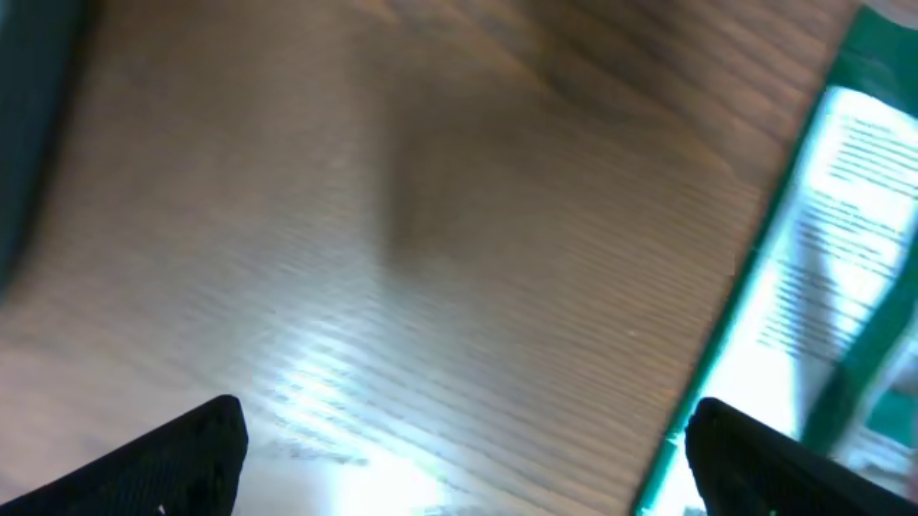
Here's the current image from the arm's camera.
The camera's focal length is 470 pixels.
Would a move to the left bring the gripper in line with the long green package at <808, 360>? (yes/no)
no

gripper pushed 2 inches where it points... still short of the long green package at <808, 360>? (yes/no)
yes

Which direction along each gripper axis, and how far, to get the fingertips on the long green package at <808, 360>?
6.0 inches to the right, 2.2 inches down, 3.6 inches forward

